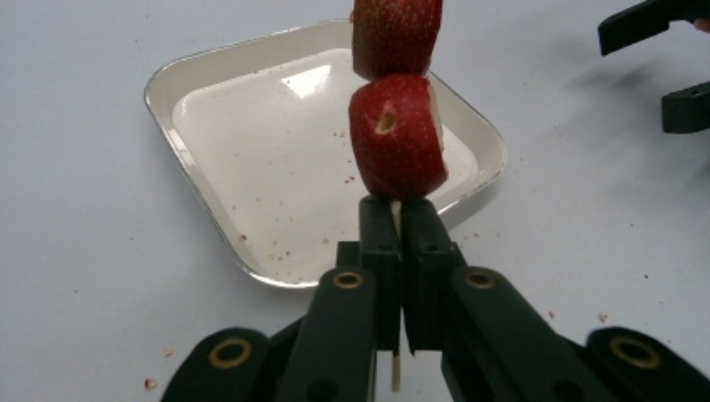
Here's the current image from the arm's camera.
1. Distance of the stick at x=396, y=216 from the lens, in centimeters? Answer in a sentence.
From the lens, the stick at x=396, y=216 is about 9.3 centimeters away.
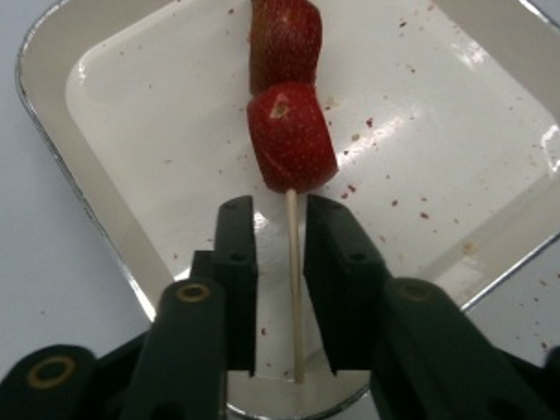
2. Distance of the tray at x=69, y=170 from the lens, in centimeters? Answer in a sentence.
From the lens, the tray at x=69, y=170 is about 10.8 centimeters away.
